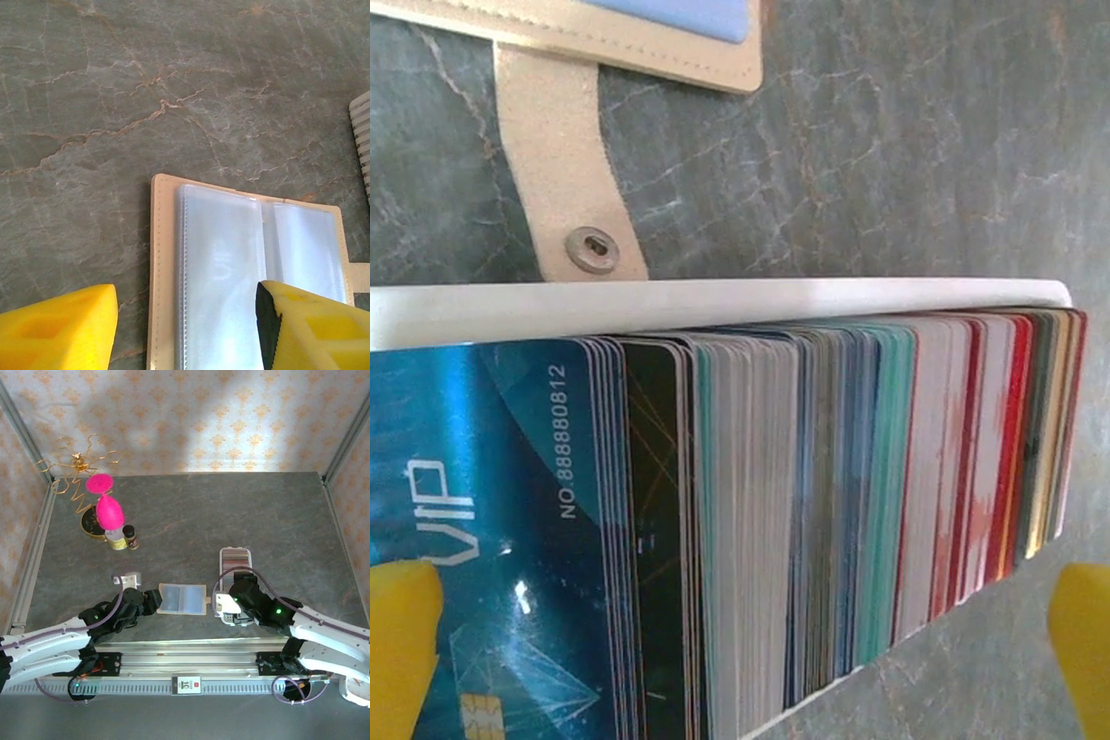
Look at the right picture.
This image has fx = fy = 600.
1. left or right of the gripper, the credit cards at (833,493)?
Right
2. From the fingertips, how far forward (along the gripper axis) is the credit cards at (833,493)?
0.035 metres
